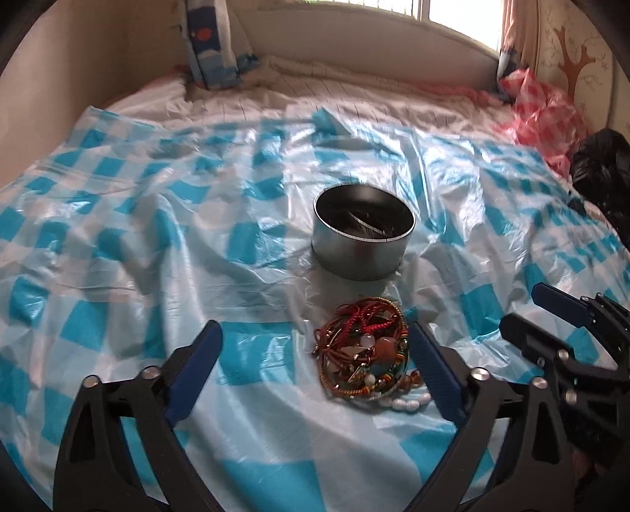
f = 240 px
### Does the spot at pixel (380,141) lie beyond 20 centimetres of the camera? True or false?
true

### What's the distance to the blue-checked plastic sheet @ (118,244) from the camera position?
about 21.4 centimetres

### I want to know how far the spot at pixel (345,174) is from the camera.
about 34.9 centimetres

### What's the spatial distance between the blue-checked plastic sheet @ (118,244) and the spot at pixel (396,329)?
about 29.8 centimetres

